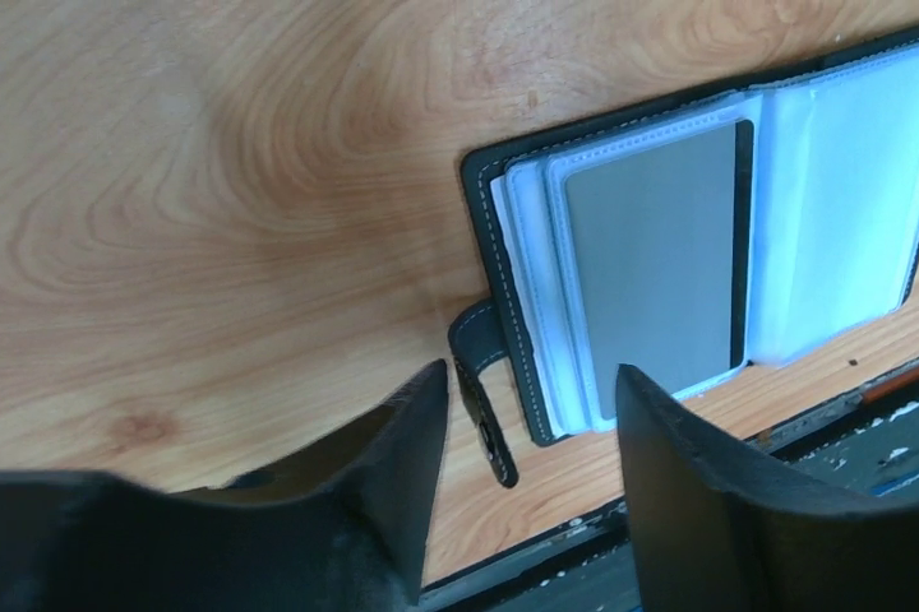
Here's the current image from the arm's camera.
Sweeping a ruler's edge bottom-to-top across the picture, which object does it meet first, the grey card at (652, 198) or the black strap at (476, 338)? The black strap
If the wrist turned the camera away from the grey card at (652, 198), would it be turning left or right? Left
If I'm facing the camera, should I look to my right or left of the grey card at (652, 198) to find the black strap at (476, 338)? Right
